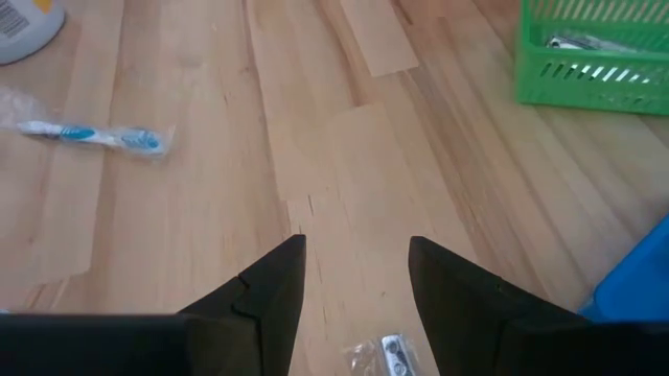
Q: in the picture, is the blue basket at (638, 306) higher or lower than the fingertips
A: lower
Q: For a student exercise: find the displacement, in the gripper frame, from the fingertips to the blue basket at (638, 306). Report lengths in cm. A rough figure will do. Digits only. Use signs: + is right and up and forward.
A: (15, -6, 5)
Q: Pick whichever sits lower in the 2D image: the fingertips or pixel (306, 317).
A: pixel (306, 317)
